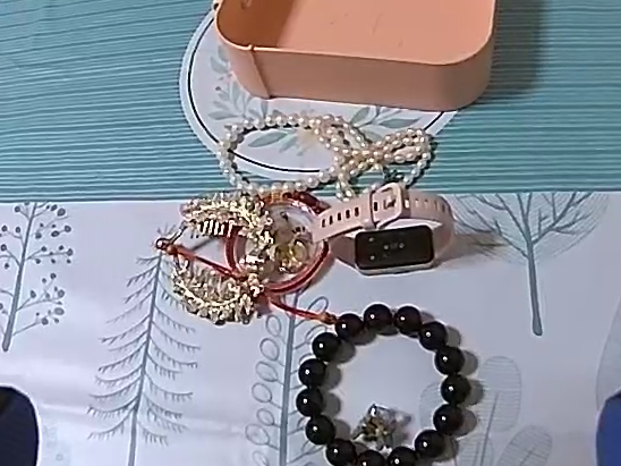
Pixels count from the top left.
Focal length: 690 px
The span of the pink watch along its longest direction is 3 inches.
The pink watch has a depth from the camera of 15 inches.
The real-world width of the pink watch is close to 2 inches.
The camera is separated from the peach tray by 19 inches.
